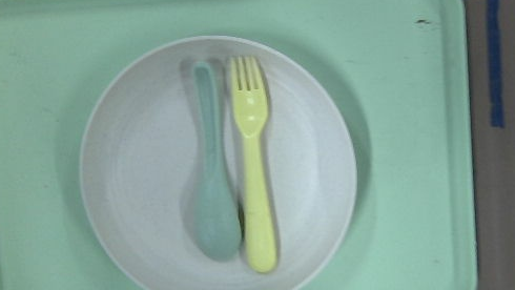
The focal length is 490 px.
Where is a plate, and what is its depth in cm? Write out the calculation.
Location: (140, 157)
Edges: (119, 75), (316, 273)
Apparent size = sqrt((316 - 119)^2 + (273 - 75)^2) = 279 px
Real size ≈ 20.0 cm
Distance = focal length * real size / apparent size = 490 * 20.0 / 279 = 35.1 cm
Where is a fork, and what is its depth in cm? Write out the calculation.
Location: (247, 83)
Edges: (245, 57), (265, 272)
Apparent size = sqrt((265 - 245)^2 + (272 - 57)^2) = 216 px
Real size ≈ 16.1 cm
Distance = focal length * real size / apparent size = 490 * 16.1 / 216 = 36.5 cm
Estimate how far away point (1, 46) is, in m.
0.36
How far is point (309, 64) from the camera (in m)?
0.37
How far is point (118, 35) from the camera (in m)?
0.36
